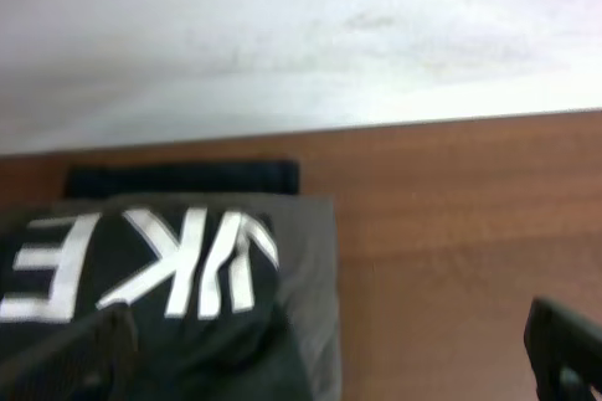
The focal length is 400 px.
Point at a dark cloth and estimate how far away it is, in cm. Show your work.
Pixel: (248, 176)
Endpoints: (66, 181), (298, 177)
Size in the image = √((298 - 66)² + (181 - 177)²) = 232 px
Real size ≈ 24.9 cm
Depth = focal length · real size / size in the image = 400 · 24.9 / 232 = 42.9 cm
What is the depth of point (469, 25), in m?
0.337
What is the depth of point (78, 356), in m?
0.074
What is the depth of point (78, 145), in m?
0.442
